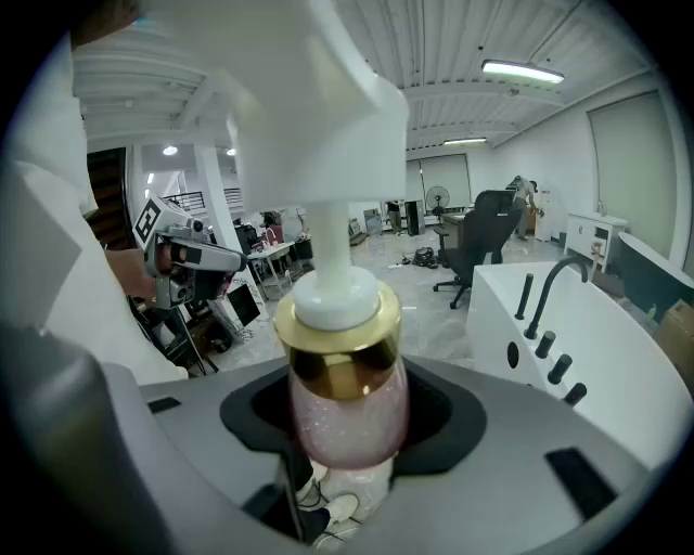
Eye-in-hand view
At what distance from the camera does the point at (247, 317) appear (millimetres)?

The camera is 1716 millimetres from the point at (247, 317).

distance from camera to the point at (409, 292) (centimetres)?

Estimated at 193.9 centimetres.

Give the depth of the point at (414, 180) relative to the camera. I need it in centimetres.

Looks like 489.2 centimetres.

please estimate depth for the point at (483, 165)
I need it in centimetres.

Estimated at 385.8 centimetres.

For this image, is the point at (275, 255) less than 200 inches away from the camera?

Yes

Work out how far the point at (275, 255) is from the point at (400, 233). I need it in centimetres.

383.3 centimetres or so.

